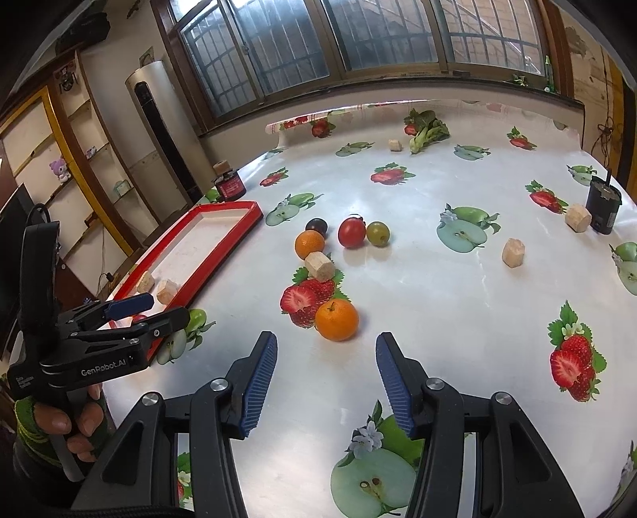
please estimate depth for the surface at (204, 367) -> 8.6 in
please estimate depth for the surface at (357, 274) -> 9.8 in
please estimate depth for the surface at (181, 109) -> 55.9 in
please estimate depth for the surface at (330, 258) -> 10.9 in
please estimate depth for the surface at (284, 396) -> 7.1 in
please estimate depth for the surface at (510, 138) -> 15.1 in
